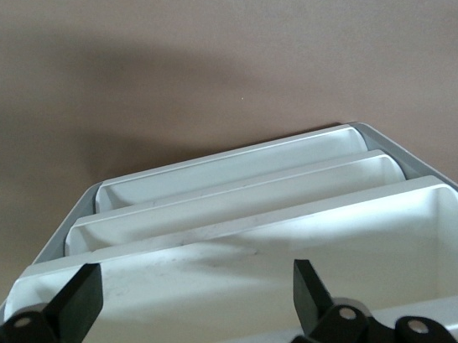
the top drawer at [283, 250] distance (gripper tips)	5.0cm
